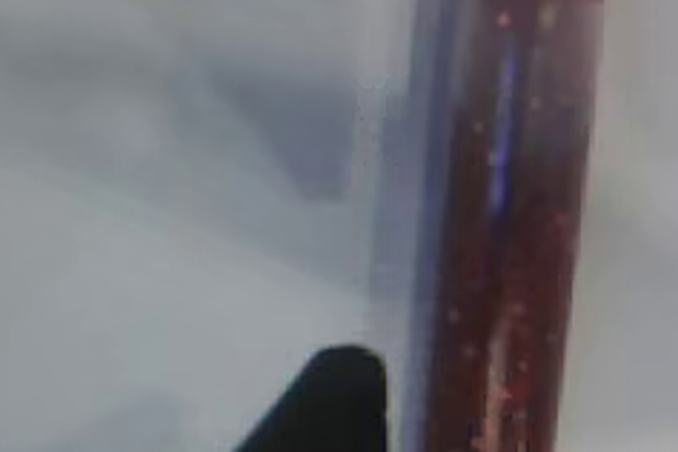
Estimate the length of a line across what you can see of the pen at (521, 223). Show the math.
True size ≈ 1.3 cm
Edge pixels: (444, 216), (575, 229)
Apparent size = √((575 − 444)² + (229 − 216)²) = 132 px
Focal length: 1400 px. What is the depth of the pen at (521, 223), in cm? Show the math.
Distance from the camera = focal length × true size ÷ apparent size = 1400 × 1.3 ÷ 132 = 13.8 cm
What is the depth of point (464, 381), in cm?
13.7
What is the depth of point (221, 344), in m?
0.143
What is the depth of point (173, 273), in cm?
14.0
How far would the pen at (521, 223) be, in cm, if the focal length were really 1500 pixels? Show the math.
Distance from the camera = focal length × true size ÷ apparent size = 1500 × 1.3 ÷ 132 = 14.8 cm
